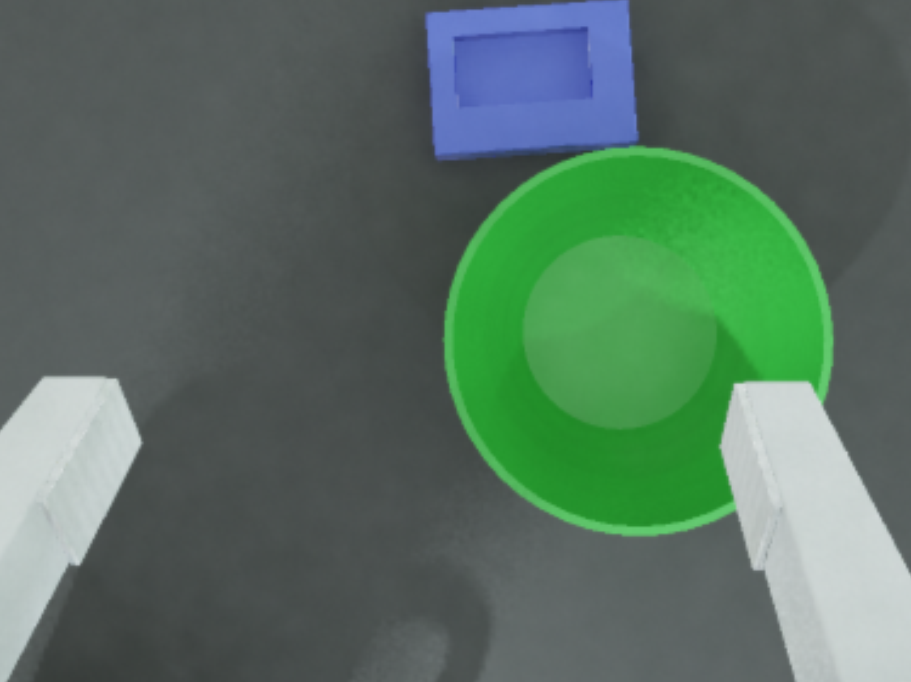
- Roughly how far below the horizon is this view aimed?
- approx. 84 deg
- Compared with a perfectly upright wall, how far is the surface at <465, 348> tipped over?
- approx. 16 deg
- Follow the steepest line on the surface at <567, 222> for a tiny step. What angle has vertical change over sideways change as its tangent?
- approx. 57 deg
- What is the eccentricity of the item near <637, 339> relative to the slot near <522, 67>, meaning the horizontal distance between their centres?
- approx. 0.085m
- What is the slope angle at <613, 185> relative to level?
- approx. 66 deg
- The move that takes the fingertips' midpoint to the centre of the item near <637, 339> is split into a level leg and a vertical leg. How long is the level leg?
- approx. 0.039m
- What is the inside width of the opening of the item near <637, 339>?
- approx. 0.094m
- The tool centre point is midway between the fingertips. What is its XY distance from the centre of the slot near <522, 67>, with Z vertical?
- approx. 0.082m
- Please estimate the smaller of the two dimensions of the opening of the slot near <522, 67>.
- approx. 0.022m
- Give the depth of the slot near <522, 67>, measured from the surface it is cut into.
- approx. 0.005m
